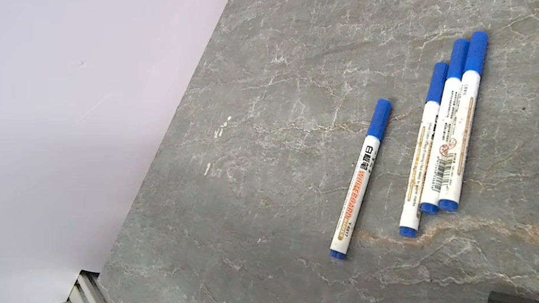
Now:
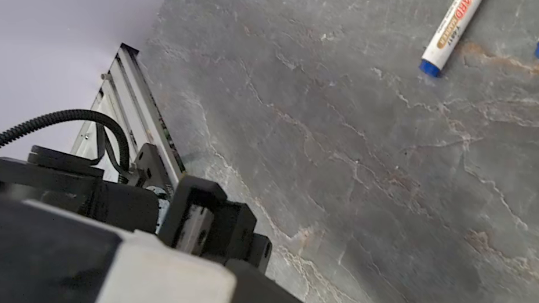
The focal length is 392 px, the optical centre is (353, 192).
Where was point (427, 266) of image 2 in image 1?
out of view
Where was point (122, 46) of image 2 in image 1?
[81, 272]
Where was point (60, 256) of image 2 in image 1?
moved
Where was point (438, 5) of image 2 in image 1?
[335, 207]
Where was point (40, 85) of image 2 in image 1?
out of view
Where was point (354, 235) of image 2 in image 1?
out of view
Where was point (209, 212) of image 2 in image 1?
moved
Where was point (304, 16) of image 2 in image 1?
[241, 226]
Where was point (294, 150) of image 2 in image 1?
out of view
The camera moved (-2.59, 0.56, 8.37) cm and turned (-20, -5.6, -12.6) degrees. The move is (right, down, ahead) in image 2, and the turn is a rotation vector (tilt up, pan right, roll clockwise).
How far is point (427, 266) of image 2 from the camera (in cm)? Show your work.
Match in image 1: out of view, so can't triangulate
Estimated depth ~ 22.8 cm
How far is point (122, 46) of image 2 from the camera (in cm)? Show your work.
Match in image 1: (81, 272)
Lens distortion: small, but non-square pixels can throw off triangulation
Estimated depth ~ 58.3 cm
